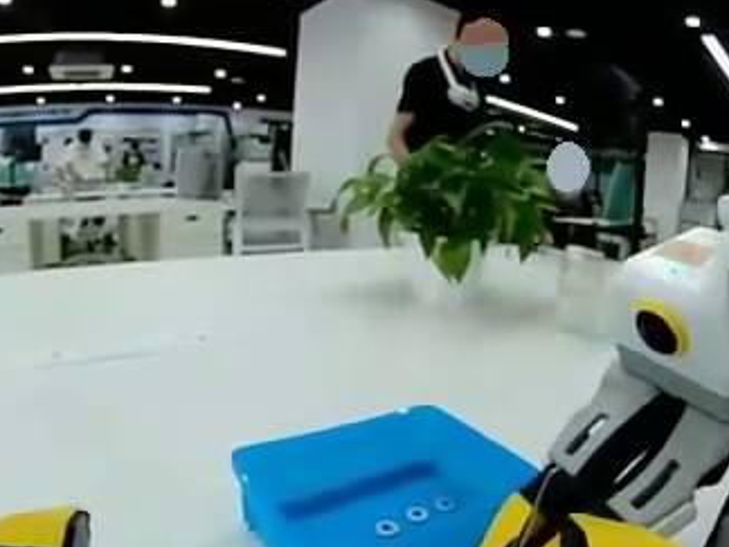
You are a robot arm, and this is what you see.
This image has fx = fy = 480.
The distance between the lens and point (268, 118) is 528.9 cm.
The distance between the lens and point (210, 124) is 505.6 cm.
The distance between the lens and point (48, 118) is 432.4 cm.
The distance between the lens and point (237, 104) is 514.1 cm.
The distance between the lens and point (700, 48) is 307.5 cm.
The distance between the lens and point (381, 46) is 315.4 cm.
